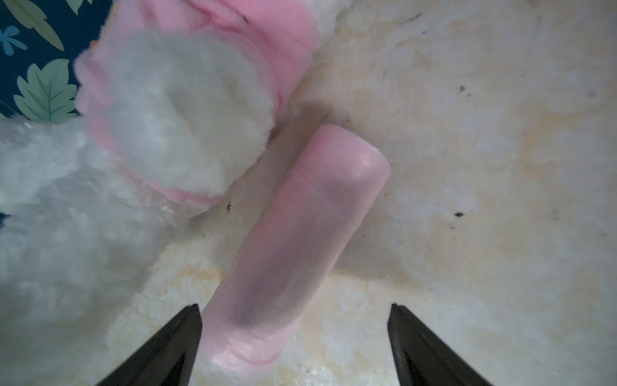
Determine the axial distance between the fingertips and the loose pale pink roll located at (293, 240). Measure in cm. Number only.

3.4

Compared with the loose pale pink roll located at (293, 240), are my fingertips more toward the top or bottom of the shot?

bottom

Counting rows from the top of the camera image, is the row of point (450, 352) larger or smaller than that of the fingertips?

larger

